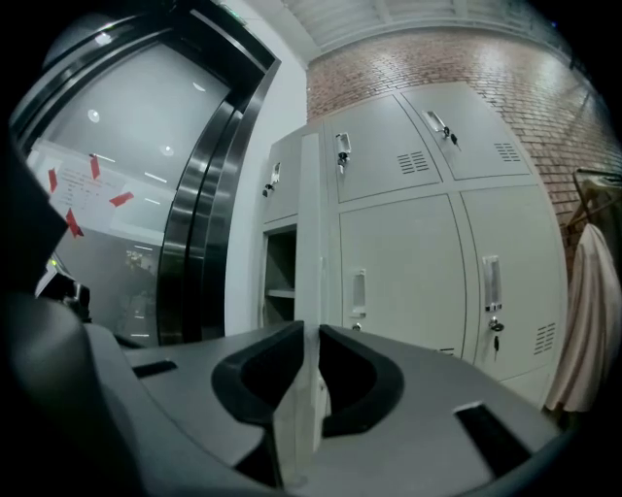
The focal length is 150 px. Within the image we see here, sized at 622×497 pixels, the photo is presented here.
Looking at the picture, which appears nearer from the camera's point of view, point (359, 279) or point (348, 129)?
point (359, 279)

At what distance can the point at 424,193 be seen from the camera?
27.0 cm

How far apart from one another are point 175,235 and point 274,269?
1.347 feet

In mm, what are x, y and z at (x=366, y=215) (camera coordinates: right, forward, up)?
(131, 332, 75)

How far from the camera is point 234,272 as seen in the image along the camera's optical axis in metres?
0.462

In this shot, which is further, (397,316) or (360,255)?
(360,255)

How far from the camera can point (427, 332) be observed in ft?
0.716

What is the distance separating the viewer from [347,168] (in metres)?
0.385

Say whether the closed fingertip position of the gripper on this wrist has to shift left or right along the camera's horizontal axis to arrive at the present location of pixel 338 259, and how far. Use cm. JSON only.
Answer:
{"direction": "right", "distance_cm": 7.2}

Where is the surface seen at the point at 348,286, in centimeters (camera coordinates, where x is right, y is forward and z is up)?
(8.3, 32.2, -9.0)

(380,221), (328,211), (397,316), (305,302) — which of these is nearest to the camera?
(305,302)

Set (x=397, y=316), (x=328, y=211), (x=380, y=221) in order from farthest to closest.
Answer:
1. (x=328, y=211)
2. (x=380, y=221)
3. (x=397, y=316)

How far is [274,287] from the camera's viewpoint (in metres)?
0.535

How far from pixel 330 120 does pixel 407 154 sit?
13.59 inches

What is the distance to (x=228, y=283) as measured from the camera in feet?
1.423

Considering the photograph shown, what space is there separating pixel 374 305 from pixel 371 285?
4.2 centimetres

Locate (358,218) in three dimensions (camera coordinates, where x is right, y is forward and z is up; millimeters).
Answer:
(112, 342, 69)

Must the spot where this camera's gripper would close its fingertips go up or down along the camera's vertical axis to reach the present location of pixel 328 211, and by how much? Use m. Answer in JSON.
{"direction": "up", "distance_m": 0.152}

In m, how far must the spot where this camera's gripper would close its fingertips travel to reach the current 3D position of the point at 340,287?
0.240

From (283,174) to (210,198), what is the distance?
0.278 m

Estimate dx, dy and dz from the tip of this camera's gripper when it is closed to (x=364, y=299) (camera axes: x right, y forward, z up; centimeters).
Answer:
(12.2, 19.1, -6.0)

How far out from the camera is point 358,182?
1.180ft

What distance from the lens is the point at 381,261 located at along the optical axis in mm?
296

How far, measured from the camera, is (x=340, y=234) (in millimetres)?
358

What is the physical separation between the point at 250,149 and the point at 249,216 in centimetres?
32.2

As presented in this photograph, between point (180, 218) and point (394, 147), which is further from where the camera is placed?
point (180, 218)

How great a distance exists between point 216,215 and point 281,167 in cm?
31.4
